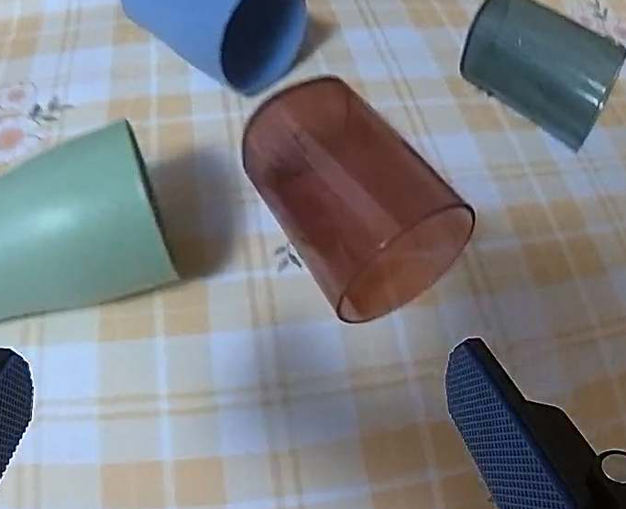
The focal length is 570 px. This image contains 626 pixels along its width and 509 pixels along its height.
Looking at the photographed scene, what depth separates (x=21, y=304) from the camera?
0.689ft

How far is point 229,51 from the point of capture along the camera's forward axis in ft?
1.066

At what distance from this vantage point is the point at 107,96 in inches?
12.27

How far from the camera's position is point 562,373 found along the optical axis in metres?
0.248

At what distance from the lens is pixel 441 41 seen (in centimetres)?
36.9

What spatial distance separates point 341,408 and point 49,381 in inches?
4.89

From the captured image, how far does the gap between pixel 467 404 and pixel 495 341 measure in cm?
15.4

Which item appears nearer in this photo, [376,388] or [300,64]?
[376,388]

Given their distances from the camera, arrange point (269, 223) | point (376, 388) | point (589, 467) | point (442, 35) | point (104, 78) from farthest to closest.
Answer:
point (442, 35) → point (104, 78) → point (269, 223) → point (376, 388) → point (589, 467)

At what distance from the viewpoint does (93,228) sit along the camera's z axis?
0.196 meters

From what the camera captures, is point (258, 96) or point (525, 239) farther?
point (258, 96)

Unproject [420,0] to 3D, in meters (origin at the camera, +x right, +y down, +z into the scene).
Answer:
(0.086, -0.189, 0.395)

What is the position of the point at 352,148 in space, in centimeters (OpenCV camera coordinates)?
(1.6, -4.2, 22.4)

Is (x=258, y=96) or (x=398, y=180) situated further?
(x=258, y=96)

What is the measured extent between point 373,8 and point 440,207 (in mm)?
237

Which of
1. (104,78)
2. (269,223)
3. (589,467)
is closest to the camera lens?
(589,467)

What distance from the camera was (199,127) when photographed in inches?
11.99

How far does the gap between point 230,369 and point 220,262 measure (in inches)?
2.07

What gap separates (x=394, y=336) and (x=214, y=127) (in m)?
0.150

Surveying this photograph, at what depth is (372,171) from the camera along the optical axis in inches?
8.52

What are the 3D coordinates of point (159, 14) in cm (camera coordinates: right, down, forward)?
(-8.7, -13.9, 30.0)

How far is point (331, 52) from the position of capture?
0.349 m

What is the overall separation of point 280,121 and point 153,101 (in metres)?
0.114
